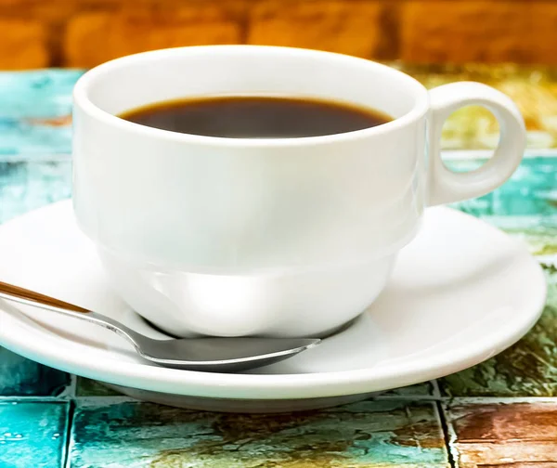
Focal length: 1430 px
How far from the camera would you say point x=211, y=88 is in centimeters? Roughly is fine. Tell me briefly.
38 centimetres or so.
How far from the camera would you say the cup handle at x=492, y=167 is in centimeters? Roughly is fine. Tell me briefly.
37 centimetres or so.
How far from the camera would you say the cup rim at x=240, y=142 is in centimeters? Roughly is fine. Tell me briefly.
31 centimetres or so.
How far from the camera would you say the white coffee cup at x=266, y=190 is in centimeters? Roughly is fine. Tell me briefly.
31 centimetres or so.
